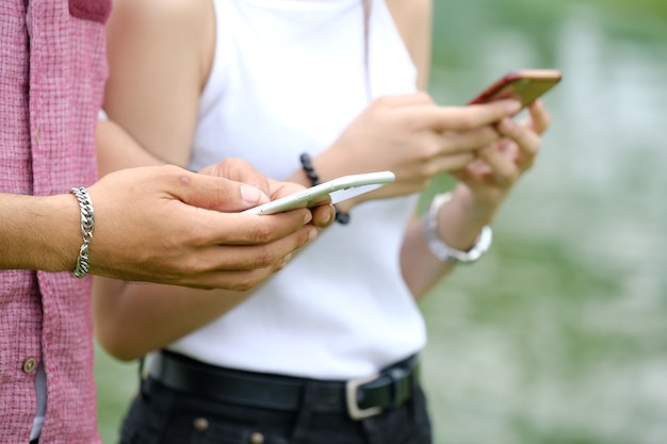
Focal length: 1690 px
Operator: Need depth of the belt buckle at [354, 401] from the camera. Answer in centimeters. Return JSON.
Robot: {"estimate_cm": 153}
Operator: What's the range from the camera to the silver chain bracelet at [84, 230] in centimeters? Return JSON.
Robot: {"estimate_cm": 120}
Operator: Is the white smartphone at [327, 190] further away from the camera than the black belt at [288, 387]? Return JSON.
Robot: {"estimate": false}
